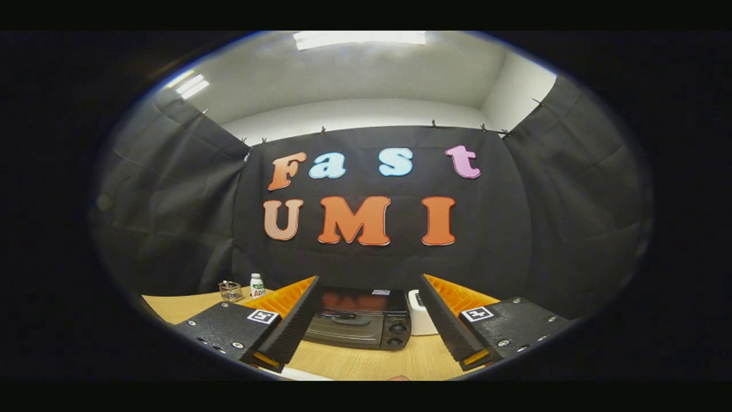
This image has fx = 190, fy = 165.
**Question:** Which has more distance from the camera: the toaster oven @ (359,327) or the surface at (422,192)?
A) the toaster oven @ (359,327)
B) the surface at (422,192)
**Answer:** B

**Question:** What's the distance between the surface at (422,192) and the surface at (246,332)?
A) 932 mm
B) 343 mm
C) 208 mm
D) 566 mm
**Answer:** A

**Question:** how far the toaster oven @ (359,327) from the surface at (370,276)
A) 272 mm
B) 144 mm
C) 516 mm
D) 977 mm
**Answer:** C

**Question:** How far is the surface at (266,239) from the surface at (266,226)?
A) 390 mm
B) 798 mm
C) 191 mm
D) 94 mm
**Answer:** D

